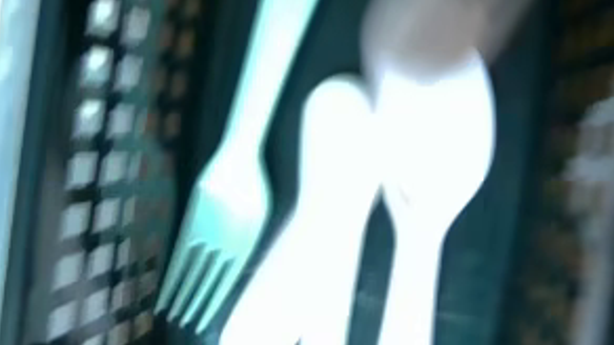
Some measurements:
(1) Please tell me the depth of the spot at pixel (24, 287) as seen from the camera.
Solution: 14.6 centimetres.
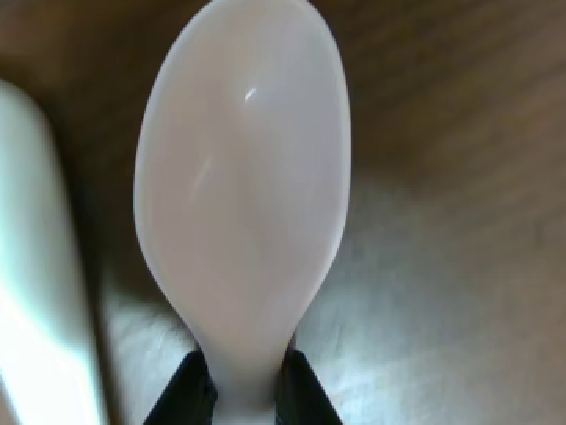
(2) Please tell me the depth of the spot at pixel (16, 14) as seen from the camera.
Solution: 7.6 centimetres.
